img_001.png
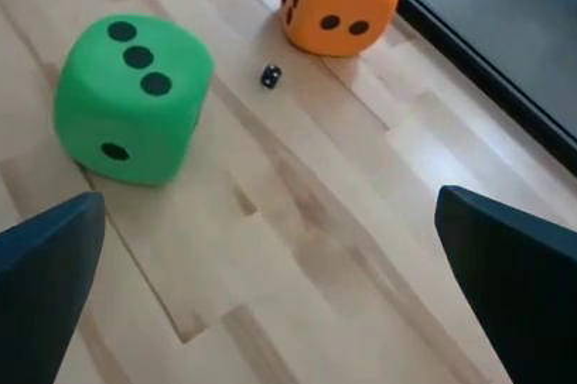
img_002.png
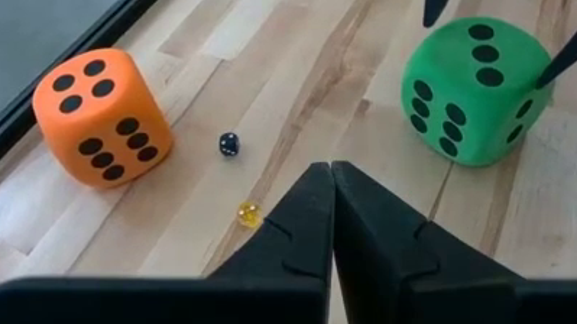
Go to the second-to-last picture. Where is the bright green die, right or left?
left

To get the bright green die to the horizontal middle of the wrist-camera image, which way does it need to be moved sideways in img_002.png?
left

